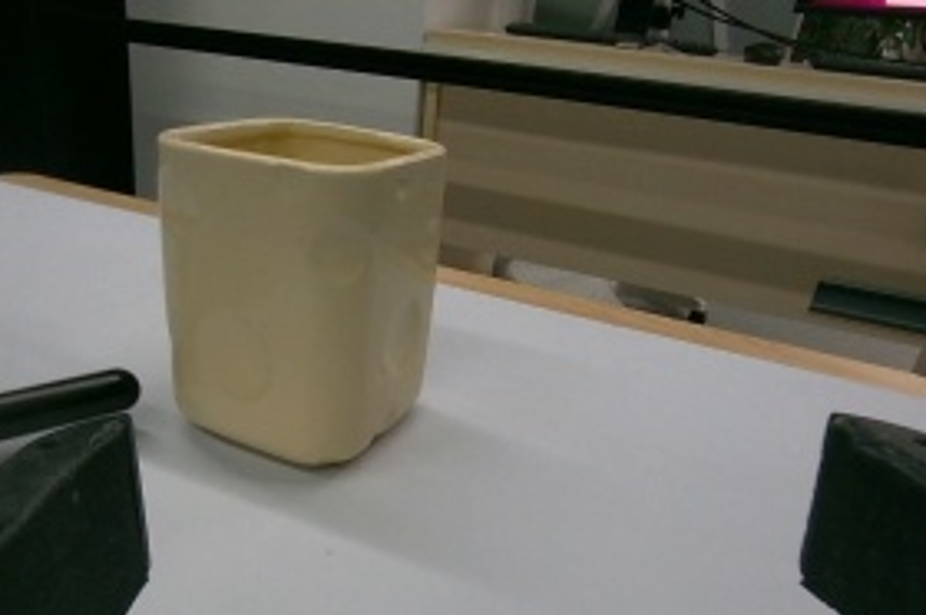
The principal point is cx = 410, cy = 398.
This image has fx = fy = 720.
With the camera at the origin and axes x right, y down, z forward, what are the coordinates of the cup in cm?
[-3.3, -5.8, 21.1]
